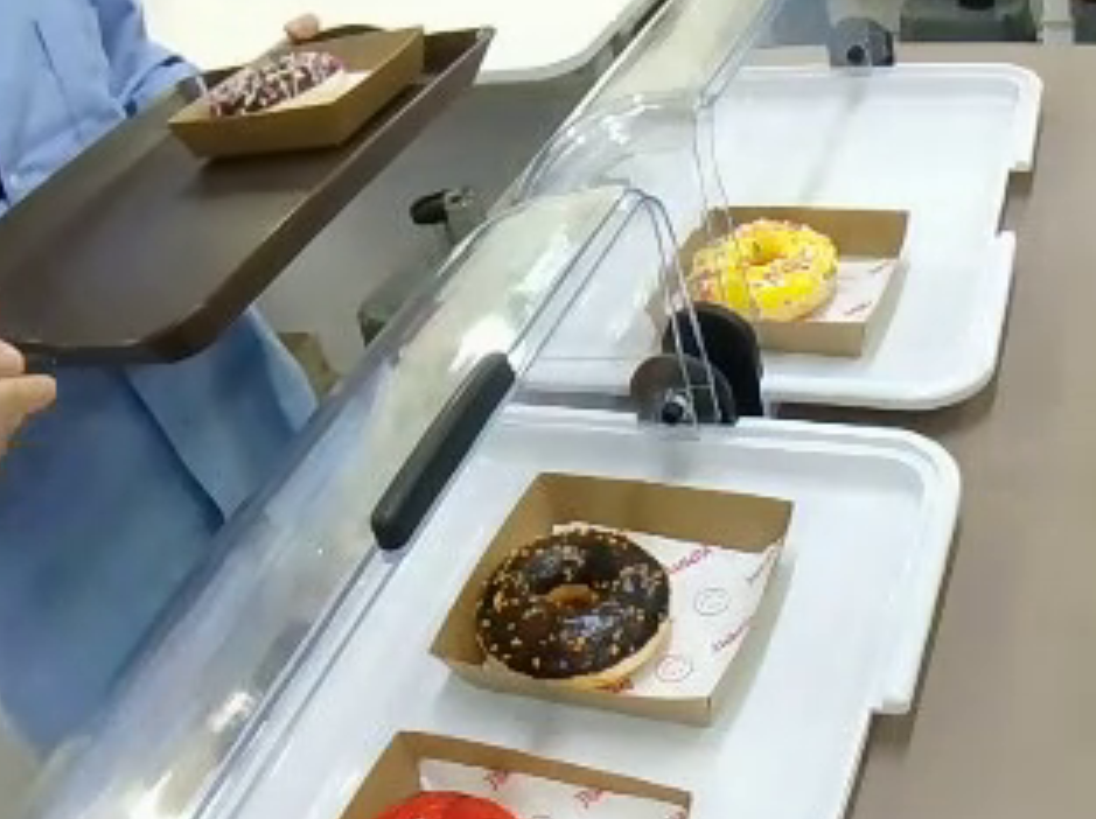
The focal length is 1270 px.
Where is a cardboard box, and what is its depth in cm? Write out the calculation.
Location: (709, 519)
Edge pixels: (478, 567), (757, 616)
Apparent size = √((757 − 478)² + (616 − 567)²) = 283 px
True size ≈ 14.1 cm
Depth = focal length × true size / apparent size = 1270 × 14.1 / 283 = 63.3 cm
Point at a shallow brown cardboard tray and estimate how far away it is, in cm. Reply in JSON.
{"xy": [379, 785], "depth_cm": 53.0}
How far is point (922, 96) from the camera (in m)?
0.986
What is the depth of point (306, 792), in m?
0.562
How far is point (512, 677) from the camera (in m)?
0.564
